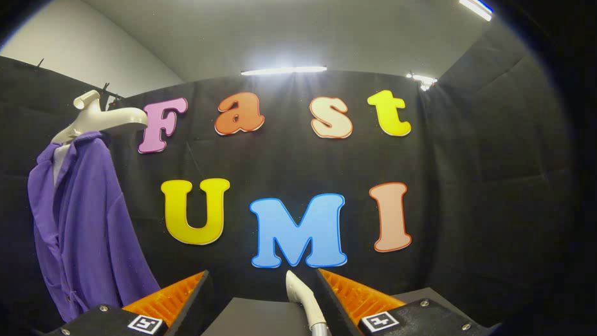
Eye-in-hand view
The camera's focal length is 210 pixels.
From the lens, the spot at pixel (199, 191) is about 769 mm away.
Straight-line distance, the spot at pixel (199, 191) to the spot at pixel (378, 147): 736 mm.
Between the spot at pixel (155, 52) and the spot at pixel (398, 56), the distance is 3019 mm.
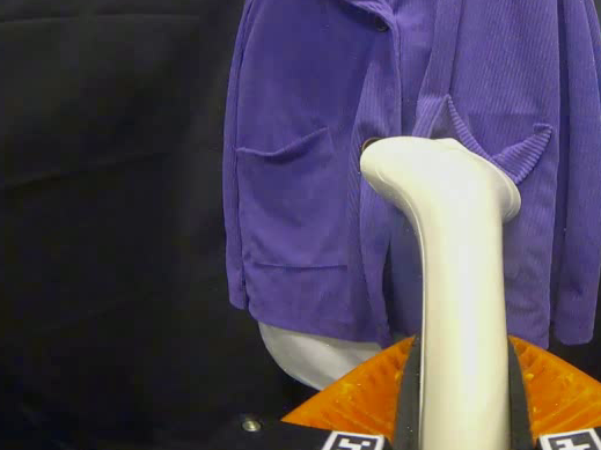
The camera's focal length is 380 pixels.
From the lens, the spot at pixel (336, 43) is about 301 mm away.
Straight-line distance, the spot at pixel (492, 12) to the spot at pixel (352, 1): 115 mm.
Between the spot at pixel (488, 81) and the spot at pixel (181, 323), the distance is 960 mm.
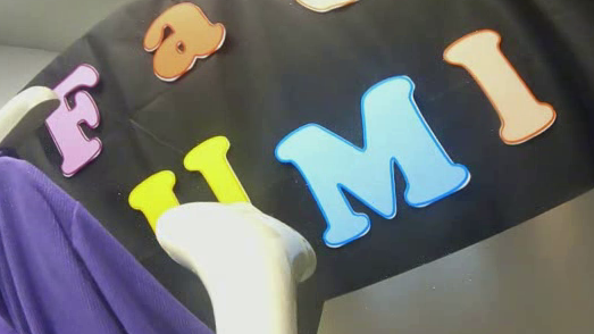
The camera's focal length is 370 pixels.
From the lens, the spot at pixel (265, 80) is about 846 mm away.
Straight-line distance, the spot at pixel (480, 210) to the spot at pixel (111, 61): 1023 mm.
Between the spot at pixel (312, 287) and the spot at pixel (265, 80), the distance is 559 mm.
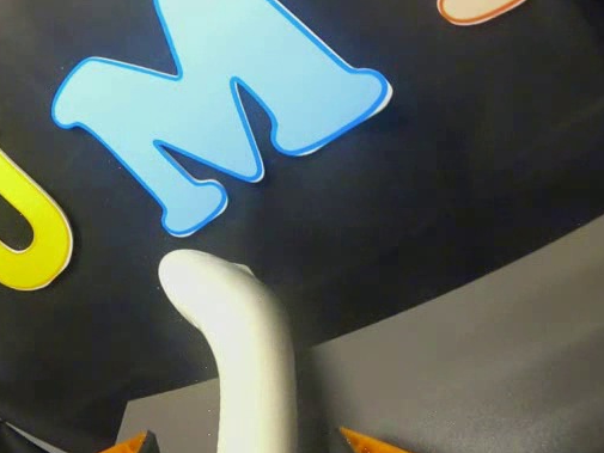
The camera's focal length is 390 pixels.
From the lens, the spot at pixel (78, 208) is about 498 mm away.
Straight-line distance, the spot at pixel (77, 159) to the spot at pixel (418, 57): 448 mm.
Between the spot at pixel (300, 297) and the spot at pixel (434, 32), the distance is 425 mm.
